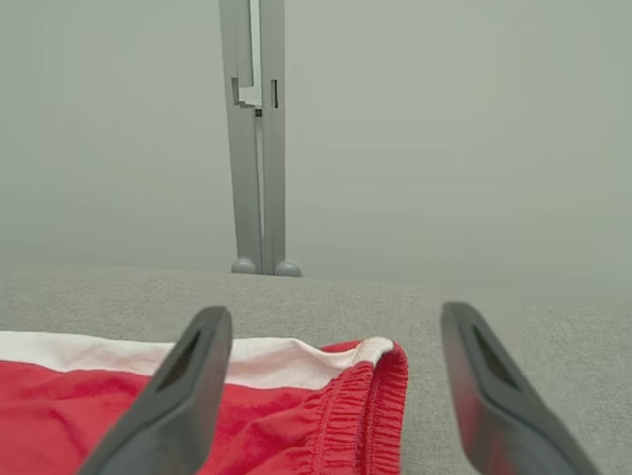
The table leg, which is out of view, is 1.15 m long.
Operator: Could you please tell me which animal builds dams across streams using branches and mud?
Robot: The beaver
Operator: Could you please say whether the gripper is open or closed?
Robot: The gripper is open, with a clear gap between its fingers.
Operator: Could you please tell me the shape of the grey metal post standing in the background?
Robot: It is long, straight and narrow, standing upright.
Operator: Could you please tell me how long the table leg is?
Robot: The table leg is 1.15 m long.
Operator: Depth-wise, the shorts near [9, 440] or the spot at pixel [385, 246]: which comes first? Use a full sentence.
Robot: Out of the shorts near [9, 440] and the spot at pixel [385, 246], closest to the camera is the shorts near [9, 440].
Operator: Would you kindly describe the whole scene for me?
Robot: A red and white piece of fabric with a ribbed, gathered edge lies on a grey textured surface. Two dark gripper fingers reach in from the bottom of the view, and a grey metal post stands against a plain pale background.
Operator: At what distance from the camera does the spot at pixel [87, 413] appear? Use a full sentence.
Robot: The camera depth at the spot at pixel [87, 413] is 10.3 in.
Operator: What's the as-the-crow-flies distance from the spot at pixel [385, 246] to the spot at pixel [118, 283]? Use a full sentence.
Robot: Measured in 3D, the distance from the spot at pixel [385, 246] to the spot at pixel [118, 283] is 16.4 in.
Operator: Please report the distance between the lens and the spot at pixel [182, 360]. Use a full sentence.
Robot: From where the picture was taken, the spot at pixel [182, 360] is about 3.7 in away.
